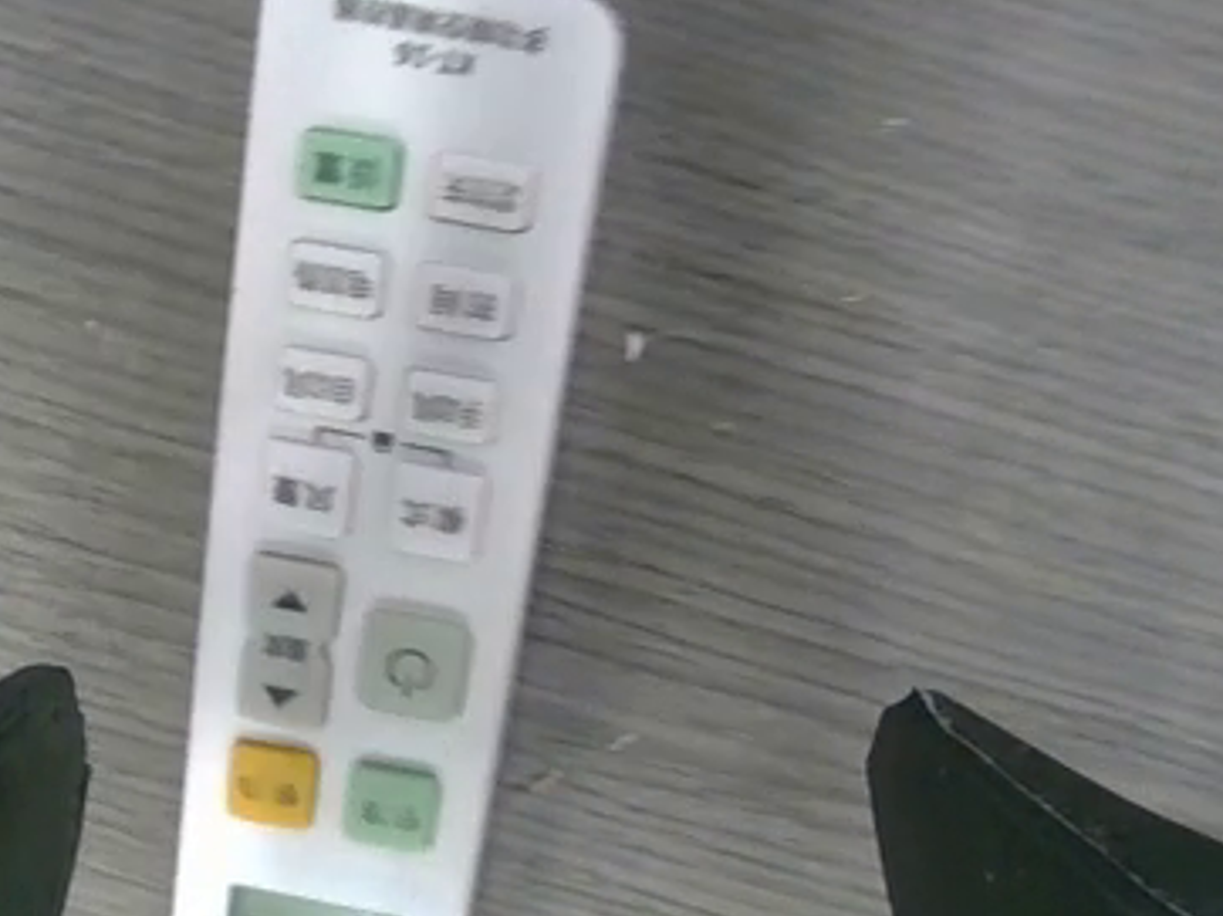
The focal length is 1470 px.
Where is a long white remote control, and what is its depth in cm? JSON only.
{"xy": [430, 96], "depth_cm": 14.3}
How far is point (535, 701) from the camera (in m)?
0.183
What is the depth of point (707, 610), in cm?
17.7
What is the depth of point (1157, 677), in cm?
17.4
